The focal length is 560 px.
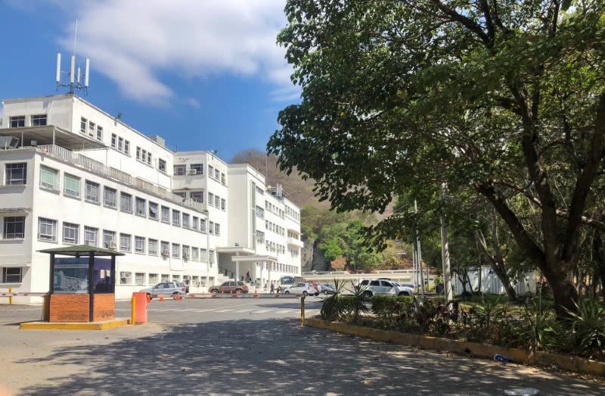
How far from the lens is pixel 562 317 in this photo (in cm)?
1105

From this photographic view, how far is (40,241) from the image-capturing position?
3806cm

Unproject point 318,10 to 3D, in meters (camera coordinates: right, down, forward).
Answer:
(0.35, -4.00, 12.05)

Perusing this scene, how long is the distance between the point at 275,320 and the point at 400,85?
11379 millimetres

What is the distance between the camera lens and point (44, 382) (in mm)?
8203

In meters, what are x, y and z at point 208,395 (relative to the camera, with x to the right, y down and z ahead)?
(-1.24, 2.59, 7.41)

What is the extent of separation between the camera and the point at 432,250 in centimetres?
4159

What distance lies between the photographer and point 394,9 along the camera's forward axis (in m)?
12.5

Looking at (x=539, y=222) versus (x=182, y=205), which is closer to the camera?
(x=539, y=222)

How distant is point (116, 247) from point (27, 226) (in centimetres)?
1064

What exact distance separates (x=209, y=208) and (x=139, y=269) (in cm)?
1833

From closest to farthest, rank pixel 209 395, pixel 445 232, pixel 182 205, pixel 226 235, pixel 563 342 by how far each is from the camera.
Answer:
1. pixel 209 395
2. pixel 563 342
3. pixel 445 232
4. pixel 182 205
5. pixel 226 235

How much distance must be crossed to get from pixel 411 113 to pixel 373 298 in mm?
8080

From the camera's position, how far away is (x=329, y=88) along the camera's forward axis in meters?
11.7

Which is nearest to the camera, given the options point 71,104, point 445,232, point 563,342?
point 563,342

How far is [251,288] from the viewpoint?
205 ft

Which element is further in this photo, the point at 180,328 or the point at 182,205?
the point at 182,205

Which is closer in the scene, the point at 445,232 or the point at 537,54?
the point at 537,54

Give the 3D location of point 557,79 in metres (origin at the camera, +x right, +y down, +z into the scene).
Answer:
(5.17, -2.40, 11.43)

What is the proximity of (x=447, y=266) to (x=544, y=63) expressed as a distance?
12.9 m

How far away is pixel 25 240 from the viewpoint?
3722 cm

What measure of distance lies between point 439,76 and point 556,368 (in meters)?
5.28

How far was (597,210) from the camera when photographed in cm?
1672
